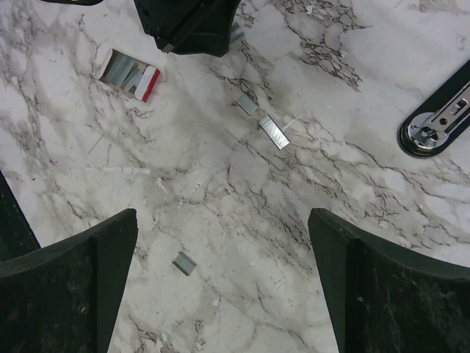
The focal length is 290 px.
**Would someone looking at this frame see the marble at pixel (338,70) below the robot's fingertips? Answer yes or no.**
No.

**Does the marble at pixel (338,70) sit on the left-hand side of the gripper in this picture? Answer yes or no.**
no

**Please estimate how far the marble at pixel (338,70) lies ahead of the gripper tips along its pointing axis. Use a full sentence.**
In the pointing direction, the distance still to close between the jaws and the marble at pixel (338,70) is 6.1in.

